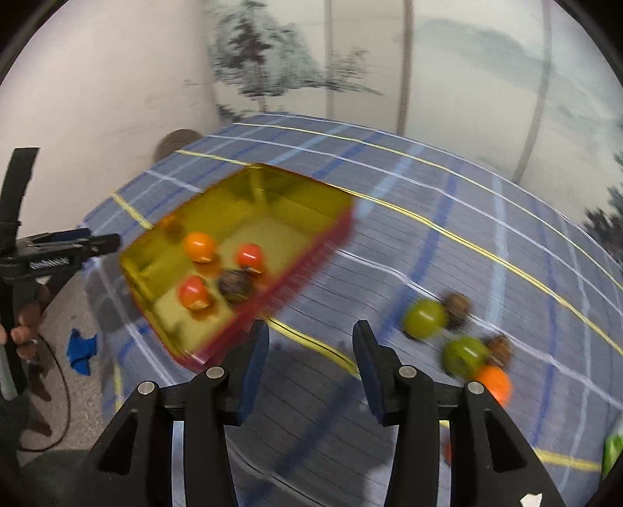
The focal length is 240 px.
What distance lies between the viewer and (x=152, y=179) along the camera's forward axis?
0.44 meters

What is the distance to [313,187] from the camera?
11.15 inches

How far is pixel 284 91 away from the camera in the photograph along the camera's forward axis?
112.7cm

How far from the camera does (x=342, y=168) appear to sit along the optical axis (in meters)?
0.40

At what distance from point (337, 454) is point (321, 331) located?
0.352 ft

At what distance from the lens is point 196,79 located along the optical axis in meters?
1.23

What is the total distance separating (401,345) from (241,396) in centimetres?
16.3

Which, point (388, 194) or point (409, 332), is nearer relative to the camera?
point (409, 332)

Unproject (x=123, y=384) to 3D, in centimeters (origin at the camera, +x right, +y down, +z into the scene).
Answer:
(-18.7, 12.0, 16.2)

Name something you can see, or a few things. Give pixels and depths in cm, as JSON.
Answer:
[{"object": "orange fruit", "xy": [199, 246], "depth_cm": 24.2}]

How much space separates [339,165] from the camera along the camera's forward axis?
1.326 feet

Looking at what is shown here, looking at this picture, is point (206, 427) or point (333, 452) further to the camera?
point (333, 452)

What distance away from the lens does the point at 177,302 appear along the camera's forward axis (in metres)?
0.23

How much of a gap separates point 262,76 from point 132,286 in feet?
4.86

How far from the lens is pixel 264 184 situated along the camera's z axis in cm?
33.7

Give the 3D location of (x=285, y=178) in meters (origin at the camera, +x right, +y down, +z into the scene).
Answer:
(-0.033, -0.115, 0.304)

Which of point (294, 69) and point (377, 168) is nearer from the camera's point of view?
point (377, 168)

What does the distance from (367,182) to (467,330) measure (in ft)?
0.88
